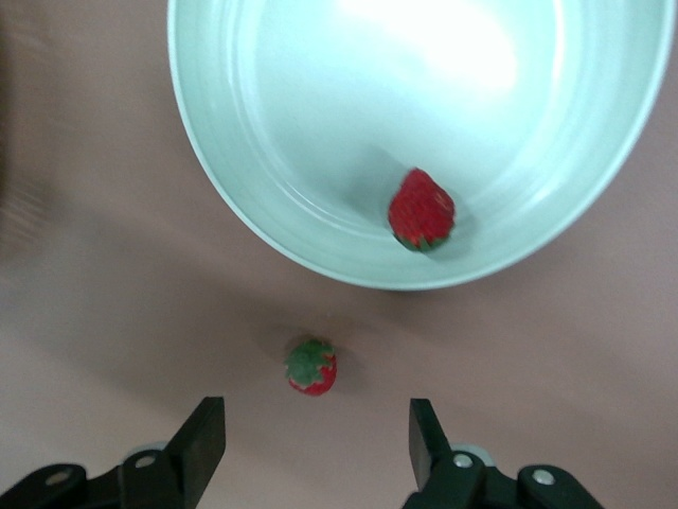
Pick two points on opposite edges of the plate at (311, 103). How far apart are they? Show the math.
Physical size ≈ 18.7 cm
Edges: (192, 144), (632, 144)
Size in pixels = 632 − 192 = 440 px
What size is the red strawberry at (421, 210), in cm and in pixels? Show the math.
Physical size ≈ 3.0 cm
Edges: (395, 237), (443, 190)
Size in pixels = √((443 − 395)² + (237 − 190)²) = 67 px
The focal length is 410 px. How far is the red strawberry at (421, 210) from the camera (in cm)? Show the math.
Distance from the camera = focal length × physical size / size in pixels = 410 × 3.0 / 67 = 18.4 cm
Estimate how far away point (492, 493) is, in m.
0.10
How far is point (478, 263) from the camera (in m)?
0.20
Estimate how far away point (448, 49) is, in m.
0.18
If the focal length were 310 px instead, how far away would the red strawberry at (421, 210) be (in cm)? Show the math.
Distance from the camera = focal length × physical size / size in pixels = 310 × 3.0 / 67 = 13.9 cm
